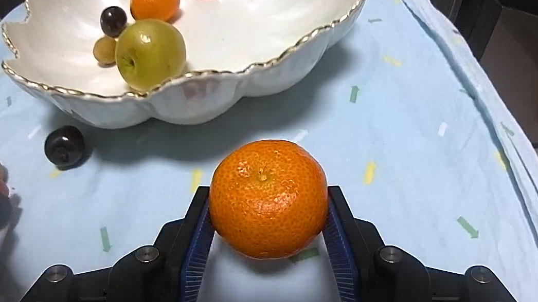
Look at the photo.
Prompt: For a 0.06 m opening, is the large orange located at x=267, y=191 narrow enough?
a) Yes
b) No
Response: a

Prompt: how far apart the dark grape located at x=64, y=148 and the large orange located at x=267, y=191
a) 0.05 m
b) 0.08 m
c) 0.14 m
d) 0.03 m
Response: c

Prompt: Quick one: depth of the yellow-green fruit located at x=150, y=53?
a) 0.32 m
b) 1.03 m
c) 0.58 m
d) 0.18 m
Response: d

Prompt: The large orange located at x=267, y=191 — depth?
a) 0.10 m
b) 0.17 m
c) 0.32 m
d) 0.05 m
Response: a

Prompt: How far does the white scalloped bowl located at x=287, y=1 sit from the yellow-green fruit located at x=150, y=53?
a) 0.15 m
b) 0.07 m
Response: a

